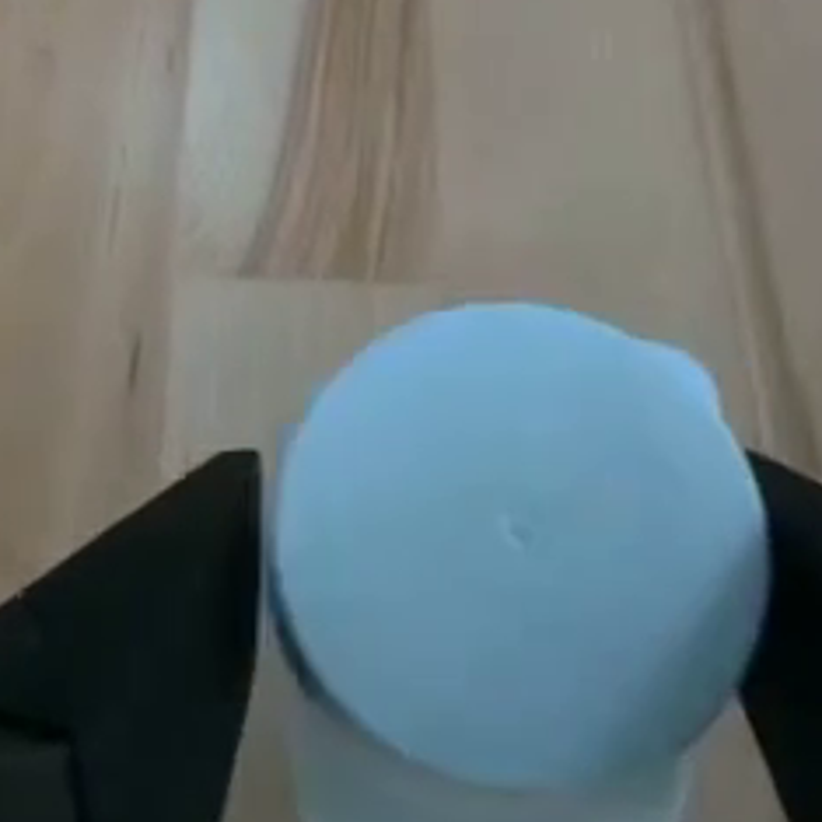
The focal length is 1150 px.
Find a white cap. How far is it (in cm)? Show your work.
Pixel: (515, 519)
Opposite edges: (278, 612), (766, 572)
Apparent size = sqrt((766 - 278)**2 + (612 - 572)**2) = 490 px
Physical size ~ 3.8 cm
Depth = focal length * physical size / apparent size = 1150 * 3.8 / 490 = 8.9 cm
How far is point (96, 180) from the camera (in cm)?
19.6
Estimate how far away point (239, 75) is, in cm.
20.8
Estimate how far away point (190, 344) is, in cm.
18.4
